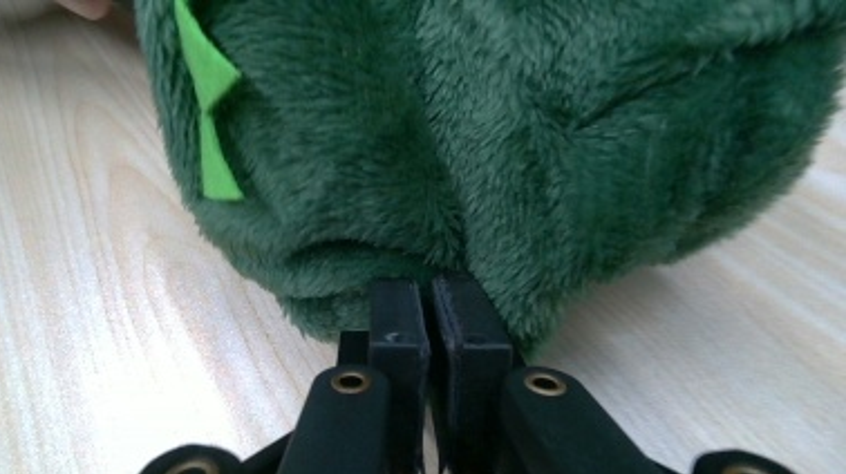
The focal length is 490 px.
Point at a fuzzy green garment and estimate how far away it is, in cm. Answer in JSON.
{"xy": [531, 141], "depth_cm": 7.8}
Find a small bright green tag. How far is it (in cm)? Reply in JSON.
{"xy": [215, 74], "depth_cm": 8.5}
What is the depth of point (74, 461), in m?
0.119
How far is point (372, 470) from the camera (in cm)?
5.3
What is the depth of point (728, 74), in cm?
6.9
